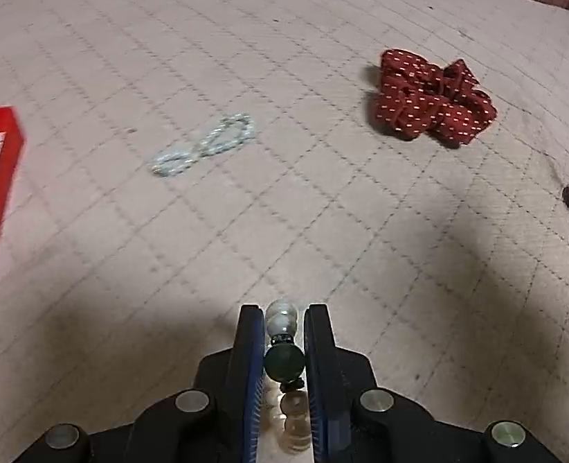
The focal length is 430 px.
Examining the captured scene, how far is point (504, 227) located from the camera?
265 millimetres

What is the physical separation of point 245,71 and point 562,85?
0.338 metres

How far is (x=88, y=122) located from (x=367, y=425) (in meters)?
0.274

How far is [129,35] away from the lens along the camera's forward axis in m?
0.329

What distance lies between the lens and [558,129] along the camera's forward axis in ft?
1.073

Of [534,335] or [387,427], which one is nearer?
[387,427]

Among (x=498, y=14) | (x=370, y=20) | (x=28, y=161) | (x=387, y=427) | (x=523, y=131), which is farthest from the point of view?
(x=498, y=14)

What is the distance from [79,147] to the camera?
10.12 inches

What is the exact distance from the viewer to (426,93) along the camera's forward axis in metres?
0.304

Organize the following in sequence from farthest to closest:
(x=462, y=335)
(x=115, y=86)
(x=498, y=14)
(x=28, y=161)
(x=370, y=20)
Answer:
(x=498, y=14)
(x=370, y=20)
(x=115, y=86)
(x=28, y=161)
(x=462, y=335)

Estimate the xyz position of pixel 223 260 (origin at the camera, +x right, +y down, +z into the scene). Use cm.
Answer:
(-3.3, 1.6, 23.0)

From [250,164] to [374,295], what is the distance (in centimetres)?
11.2

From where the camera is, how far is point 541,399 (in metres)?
0.200

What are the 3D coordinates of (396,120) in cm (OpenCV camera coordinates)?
(7.9, -7.7, 28.5)

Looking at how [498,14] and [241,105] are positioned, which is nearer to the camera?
[241,105]

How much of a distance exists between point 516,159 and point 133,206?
0.285 m

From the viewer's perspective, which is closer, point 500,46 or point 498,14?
point 500,46

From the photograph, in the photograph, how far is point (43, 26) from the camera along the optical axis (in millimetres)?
330

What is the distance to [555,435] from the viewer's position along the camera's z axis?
18.7 cm

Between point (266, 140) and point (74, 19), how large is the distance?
244 mm

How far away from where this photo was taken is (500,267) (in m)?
0.247

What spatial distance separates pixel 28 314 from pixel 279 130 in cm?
19.8

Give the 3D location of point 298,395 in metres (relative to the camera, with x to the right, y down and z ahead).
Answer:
(0.004, 0.047, 0.117)
